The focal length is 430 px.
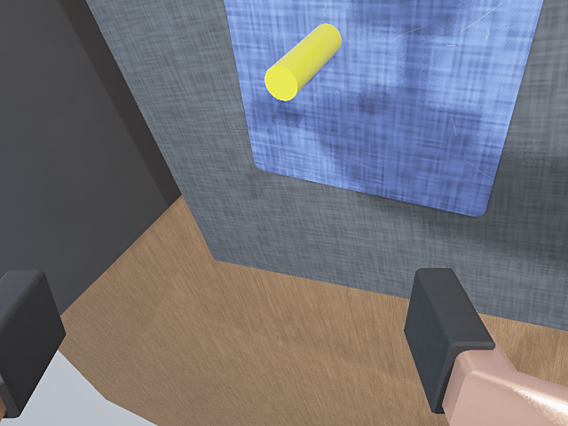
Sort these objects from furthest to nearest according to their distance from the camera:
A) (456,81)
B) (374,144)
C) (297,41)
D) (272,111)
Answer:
(272,111) > (374,144) > (297,41) > (456,81)

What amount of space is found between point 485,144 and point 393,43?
4.68 inches

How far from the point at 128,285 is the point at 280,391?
3.804 feet

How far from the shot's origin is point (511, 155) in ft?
1.214

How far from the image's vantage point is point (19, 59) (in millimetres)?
637

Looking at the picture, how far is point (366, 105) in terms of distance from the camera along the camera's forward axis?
1.315 feet

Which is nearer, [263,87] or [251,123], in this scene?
[263,87]

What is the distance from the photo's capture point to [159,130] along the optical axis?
0.570 m

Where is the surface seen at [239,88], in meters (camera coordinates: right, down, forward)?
(-0.049, -0.135, 0.461)

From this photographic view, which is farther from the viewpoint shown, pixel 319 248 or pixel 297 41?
pixel 319 248

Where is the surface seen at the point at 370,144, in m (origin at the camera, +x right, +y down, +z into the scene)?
(0.087, -0.069, 0.427)

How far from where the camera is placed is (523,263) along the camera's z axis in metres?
0.437

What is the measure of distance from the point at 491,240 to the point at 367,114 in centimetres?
18.3

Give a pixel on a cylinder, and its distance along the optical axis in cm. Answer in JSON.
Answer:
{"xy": [303, 62], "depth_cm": 32.2}

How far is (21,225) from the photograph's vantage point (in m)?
0.663

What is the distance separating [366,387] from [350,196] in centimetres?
184.4

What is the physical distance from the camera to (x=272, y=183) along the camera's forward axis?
0.534m

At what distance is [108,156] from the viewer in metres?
0.783
